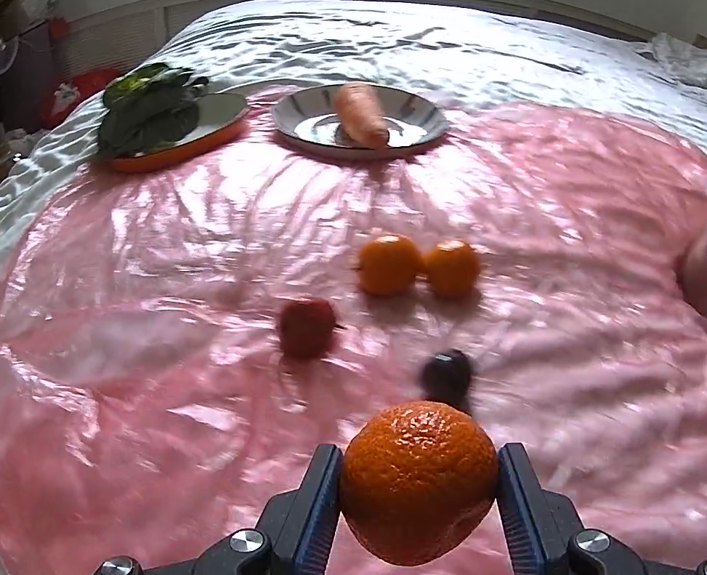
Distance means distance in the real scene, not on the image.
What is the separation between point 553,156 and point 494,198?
5.09 inches

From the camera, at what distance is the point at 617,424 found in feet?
0.647

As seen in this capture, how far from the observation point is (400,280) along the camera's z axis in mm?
275

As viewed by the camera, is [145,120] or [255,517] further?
[145,120]

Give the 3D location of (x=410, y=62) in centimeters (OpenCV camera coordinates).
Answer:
(8.0, -36.8, 65.9)

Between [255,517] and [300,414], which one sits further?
[300,414]

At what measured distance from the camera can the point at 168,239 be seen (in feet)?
0.981

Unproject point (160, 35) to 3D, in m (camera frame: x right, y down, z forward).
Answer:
(-0.902, -1.147, 1.654)

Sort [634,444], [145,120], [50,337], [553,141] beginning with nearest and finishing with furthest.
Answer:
[634,444] < [50,337] < [145,120] < [553,141]

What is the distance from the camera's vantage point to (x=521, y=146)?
0.430 meters

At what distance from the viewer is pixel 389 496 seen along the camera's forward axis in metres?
0.088

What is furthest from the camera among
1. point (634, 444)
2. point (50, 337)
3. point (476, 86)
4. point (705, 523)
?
point (476, 86)

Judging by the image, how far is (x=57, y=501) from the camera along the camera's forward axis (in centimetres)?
16.3

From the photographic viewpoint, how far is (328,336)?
24.6 centimetres

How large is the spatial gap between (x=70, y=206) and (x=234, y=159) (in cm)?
15.9

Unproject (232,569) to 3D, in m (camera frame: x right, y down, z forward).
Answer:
(-0.022, 0.047, 0.063)

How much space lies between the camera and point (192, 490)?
17.5cm

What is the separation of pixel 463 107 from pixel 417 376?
40.2cm

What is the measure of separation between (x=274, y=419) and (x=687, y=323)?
0.966 feet

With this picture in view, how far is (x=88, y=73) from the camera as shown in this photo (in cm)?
163.5

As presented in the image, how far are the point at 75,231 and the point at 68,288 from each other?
72 millimetres

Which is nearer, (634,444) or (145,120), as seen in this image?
(634,444)

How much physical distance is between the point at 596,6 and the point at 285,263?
219.2cm
